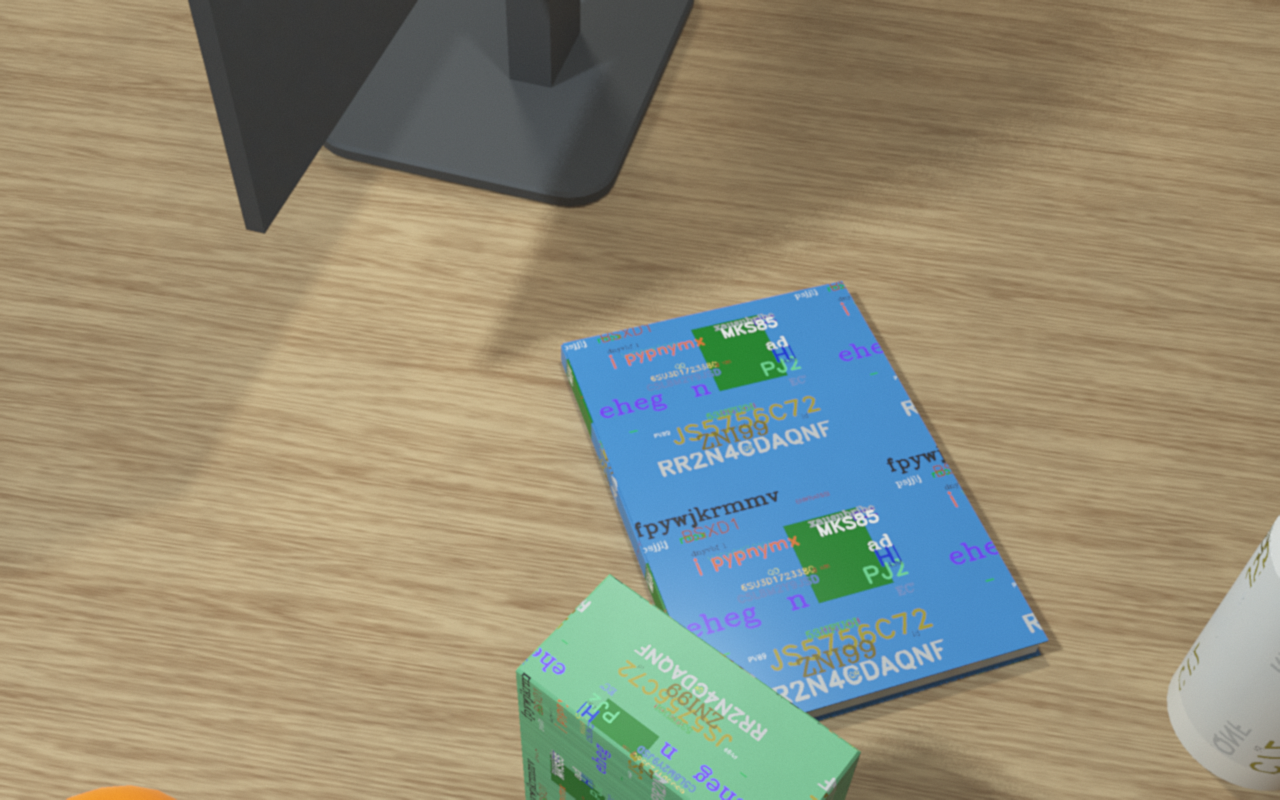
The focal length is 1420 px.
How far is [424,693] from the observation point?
57.3cm

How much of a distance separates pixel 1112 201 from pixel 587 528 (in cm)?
35.6

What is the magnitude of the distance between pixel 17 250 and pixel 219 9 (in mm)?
310

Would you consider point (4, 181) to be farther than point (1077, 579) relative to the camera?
Yes

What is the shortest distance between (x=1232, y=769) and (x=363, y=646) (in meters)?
0.349

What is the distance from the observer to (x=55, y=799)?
1.773 feet

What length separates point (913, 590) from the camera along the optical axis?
1.955 feet

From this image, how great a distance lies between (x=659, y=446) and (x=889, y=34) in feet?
1.172

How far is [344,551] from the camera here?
61.5 cm

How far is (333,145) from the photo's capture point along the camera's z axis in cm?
76.9

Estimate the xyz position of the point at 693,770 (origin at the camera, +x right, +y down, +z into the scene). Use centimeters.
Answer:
(1.4, 9.6, 36.8)

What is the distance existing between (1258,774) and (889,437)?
0.670 ft

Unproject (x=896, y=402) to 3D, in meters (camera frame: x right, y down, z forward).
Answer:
(0.119, 0.001, 0.660)

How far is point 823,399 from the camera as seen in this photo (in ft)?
2.166

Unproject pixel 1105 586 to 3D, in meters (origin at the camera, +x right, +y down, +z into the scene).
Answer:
(0.202, 0.081, 0.615)

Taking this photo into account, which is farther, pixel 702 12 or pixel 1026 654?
pixel 702 12

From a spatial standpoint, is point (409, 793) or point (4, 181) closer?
point (409, 793)

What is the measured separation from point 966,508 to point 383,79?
410 mm

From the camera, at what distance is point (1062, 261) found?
0.741m

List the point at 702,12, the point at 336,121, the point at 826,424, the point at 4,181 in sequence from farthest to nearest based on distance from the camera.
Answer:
the point at 702,12
the point at 4,181
the point at 826,424
the point at 336,121

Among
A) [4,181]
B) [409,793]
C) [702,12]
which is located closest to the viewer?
[409,793]

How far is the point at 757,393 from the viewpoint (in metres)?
0.661

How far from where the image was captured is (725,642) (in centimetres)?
57.7
